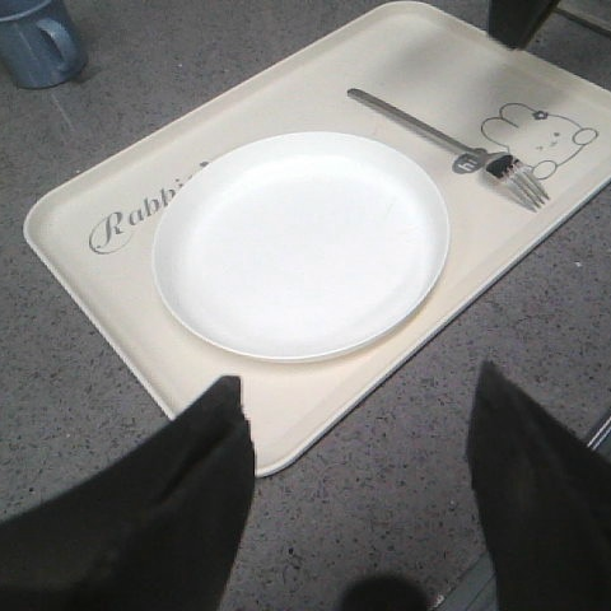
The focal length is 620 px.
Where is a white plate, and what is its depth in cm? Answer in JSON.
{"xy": [302, 245], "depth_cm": 40.2}
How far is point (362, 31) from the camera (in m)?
0.545
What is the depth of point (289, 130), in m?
0.475
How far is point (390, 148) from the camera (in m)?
0.431
